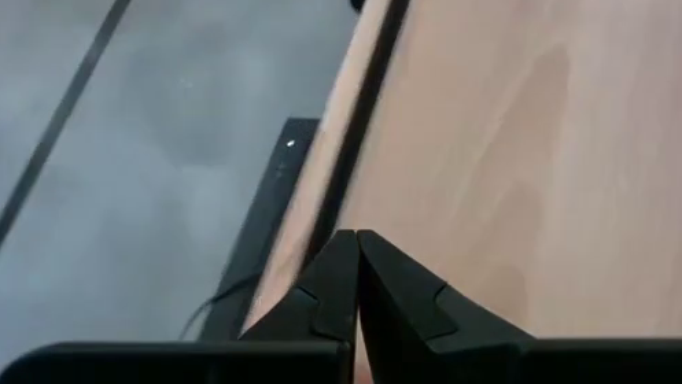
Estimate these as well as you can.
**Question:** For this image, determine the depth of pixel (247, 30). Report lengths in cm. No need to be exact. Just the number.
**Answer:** 143

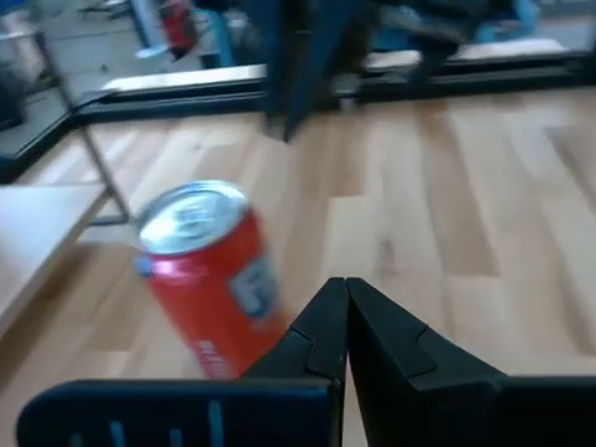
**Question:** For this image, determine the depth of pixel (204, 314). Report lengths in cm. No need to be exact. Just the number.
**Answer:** 20

